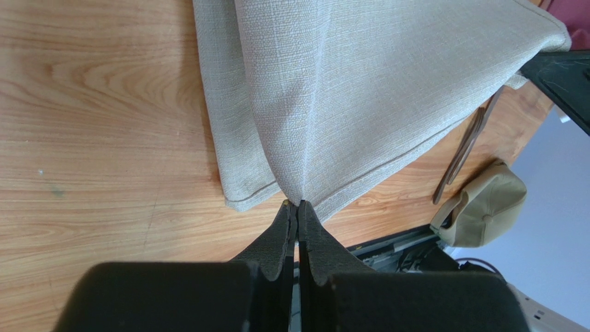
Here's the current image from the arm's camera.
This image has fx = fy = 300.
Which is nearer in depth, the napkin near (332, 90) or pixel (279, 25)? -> Pixel (279, 25)
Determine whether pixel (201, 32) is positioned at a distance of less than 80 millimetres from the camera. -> No
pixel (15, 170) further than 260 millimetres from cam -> No
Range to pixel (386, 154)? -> About 179 millimetres
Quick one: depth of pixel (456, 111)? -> About 188 millimetres
